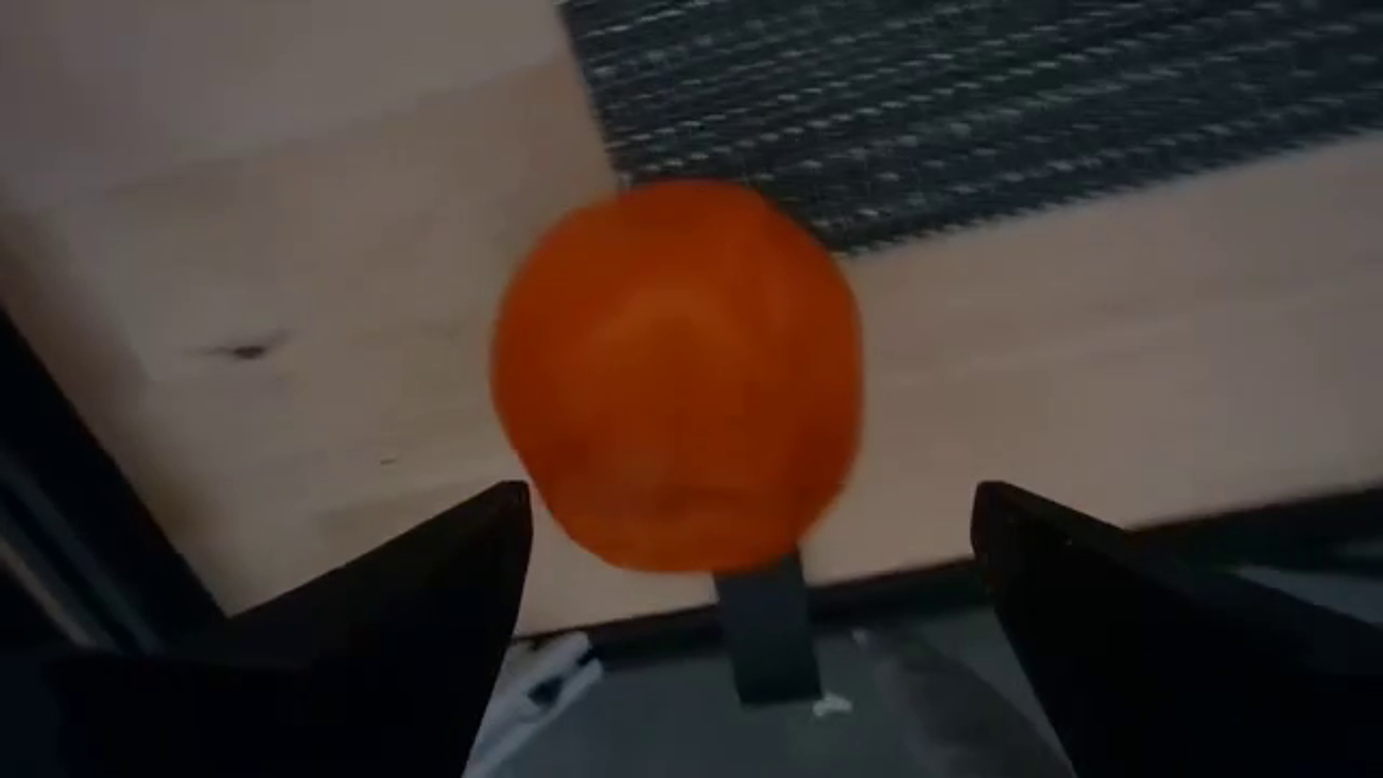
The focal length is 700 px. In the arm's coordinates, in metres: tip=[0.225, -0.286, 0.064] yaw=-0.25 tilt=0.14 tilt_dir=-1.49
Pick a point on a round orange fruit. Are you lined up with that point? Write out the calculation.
Round orange fruit: pixel (675, 372)
Where the gripper would land: (755, 487)
Offset right in the picture ≈ -0.013 m
Offset up in the picture ≈ 0.022 m
Picture right, in the arm's axes = (cos(yaw), sin(yaw)) = (cos(-0.25), sin(-0.25)) = (0.969, -0.247)
Picture up, in the arm's axes = (-sin(yaw), cos(yaw)) = (0.247, 0.969)
Move = offset right × picture right + offset up × picture up = -0.013 × (0.969, -0.247) + 0.022 × (0.247, 0.969) = (-0.007, 0.025) m
Target = tip + move = (0.225, -0.286) + (-0.007, 0.025) = (0.218, -0.261) m
Distance to move = √((-0.007)² + 0.025²) = 0.026 m
Lined up (within 0.02 m)? 0.026 ≥ 0.02, so no
